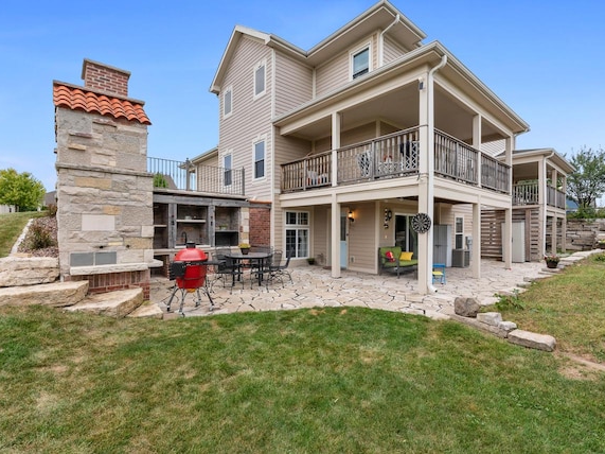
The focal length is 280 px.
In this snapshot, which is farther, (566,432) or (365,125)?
(365,125)

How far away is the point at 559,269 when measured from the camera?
29.3 feet

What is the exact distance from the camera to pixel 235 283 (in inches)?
322

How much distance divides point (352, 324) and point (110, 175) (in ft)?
15.9

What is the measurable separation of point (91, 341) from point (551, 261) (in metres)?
12.0

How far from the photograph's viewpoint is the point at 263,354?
3.56 meters

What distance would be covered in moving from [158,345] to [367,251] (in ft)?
25.6

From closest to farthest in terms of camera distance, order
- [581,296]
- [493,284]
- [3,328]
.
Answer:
1. [3,328]
2. [581,296]
3. [493,284]

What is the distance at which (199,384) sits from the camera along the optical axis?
2.89 metres

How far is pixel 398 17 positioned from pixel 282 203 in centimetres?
754

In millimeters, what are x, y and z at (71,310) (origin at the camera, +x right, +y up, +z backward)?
(-3352, -1212, -4249)

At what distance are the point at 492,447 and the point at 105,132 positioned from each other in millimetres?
6533

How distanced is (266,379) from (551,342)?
3798 millimetres

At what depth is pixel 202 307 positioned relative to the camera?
5.72 meters

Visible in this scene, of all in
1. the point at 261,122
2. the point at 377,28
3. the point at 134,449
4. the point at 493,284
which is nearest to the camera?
the point at 134,449

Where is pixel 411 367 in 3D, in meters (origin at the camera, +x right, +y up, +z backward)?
(1.27, -1.63, -3.26)

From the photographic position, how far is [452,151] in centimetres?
792

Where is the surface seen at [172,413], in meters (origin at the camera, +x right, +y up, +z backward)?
(-1.10, -1.57, -2.44)

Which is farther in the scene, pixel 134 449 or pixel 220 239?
pixel 220 239

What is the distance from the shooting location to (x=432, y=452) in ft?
6.72

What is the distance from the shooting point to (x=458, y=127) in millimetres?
11484

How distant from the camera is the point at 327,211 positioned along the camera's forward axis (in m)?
11.9
